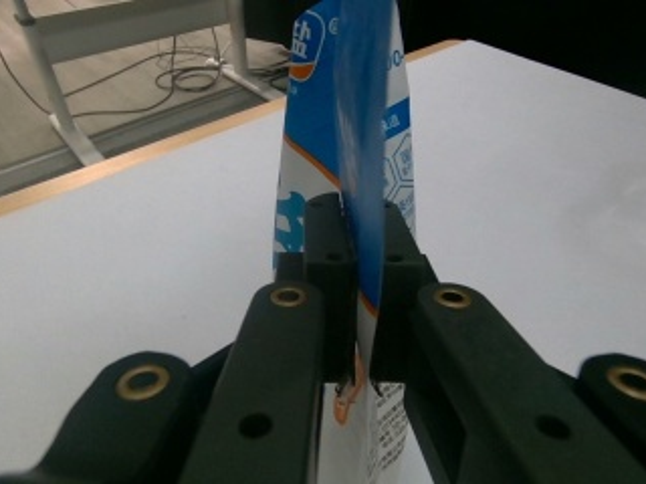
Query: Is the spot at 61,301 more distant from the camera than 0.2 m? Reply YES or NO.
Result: YES
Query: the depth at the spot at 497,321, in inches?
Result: 2.8 in
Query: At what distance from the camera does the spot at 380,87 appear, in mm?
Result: 71 mm
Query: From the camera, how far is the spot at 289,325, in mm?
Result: 69 mm
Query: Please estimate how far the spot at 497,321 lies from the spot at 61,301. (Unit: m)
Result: 0.251 m
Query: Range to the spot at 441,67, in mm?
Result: 515 mm
